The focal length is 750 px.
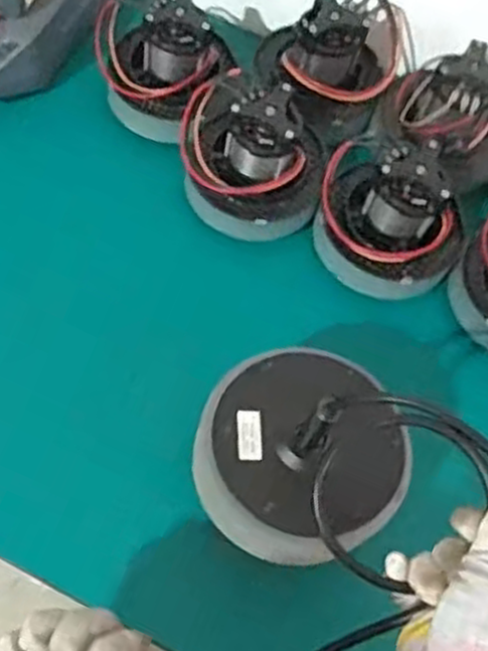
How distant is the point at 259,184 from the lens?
67.1 cm

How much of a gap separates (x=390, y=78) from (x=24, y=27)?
34.8 centimetres

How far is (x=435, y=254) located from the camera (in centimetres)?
67.2

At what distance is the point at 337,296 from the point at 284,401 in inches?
7.06

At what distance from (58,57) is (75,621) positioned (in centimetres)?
56.5

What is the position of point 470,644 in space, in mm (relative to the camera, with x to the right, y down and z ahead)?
(107, 154, 369)

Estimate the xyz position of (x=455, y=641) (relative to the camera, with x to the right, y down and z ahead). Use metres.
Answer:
(0.101, 0.155, 0.373)

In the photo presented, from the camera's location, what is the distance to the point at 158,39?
691 millimetres

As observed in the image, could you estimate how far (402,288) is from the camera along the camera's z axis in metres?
0.672

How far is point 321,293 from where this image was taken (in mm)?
696

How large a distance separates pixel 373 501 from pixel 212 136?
14.84 inches

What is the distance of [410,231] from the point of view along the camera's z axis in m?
0.667

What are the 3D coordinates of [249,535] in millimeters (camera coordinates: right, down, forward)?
(2, 144, 508)

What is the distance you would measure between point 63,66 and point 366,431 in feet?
1.645

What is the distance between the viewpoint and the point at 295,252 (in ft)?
2.350

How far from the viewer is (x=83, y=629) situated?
0.422 metres

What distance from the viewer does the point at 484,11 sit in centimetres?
74.0
